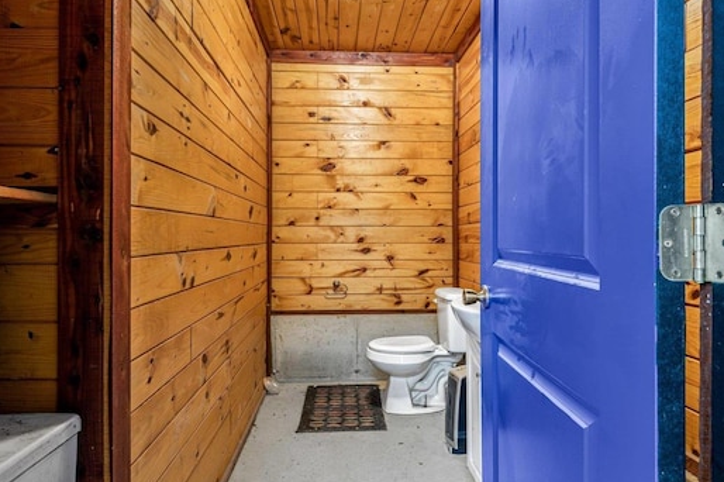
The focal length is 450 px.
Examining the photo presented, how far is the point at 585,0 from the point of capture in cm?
73

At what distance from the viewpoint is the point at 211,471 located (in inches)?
70.9

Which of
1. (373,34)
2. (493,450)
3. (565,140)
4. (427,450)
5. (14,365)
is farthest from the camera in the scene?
(373,34)

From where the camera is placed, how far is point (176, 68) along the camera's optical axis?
142cm

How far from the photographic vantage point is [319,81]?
11.4ft

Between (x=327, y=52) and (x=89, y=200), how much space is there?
112 inches

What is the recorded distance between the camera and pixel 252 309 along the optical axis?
276 cm

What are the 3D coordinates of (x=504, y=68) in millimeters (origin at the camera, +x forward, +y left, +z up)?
(1115, -351, 423)

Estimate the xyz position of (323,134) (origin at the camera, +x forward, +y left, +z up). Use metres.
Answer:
(3.47, 0.30, 0.82)

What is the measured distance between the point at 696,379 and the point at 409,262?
2.75m

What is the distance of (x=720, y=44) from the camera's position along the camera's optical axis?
0.49 metres

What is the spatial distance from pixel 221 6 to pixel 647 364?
6.88ft

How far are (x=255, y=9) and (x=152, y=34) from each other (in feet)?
5.84

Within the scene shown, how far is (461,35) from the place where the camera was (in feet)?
10.6

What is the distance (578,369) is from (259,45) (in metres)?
2.96

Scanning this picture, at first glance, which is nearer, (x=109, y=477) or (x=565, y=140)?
(x=565, y=140)

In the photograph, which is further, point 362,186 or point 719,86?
point 362,186

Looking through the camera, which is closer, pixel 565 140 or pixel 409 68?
pixel 565 140

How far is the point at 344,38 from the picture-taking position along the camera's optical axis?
3268 millimetres

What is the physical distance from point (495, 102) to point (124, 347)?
1.09 m

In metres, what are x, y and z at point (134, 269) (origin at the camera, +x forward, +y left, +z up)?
(1.10, 0.56, -0.07)

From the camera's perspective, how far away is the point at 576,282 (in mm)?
762

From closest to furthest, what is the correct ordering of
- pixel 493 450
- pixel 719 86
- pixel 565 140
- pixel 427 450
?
1. pixel 719 86
2. pixel 565 140
3. pixel 493 450
4. pixel 427 450
